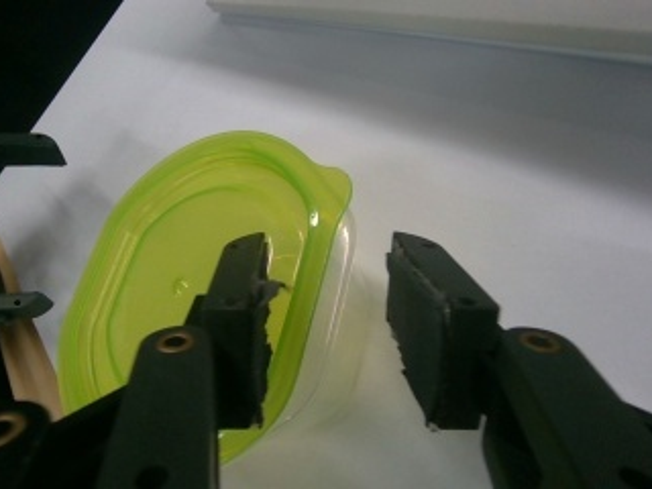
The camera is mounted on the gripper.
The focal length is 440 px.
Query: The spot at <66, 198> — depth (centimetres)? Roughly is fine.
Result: 32 cm
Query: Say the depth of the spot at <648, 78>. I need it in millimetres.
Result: 148 mm
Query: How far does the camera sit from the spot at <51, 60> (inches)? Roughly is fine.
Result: 40 in
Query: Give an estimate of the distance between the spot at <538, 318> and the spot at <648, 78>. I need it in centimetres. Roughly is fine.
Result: 9 cm
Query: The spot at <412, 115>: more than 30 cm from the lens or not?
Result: No
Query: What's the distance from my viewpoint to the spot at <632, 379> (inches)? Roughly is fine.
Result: 5 in
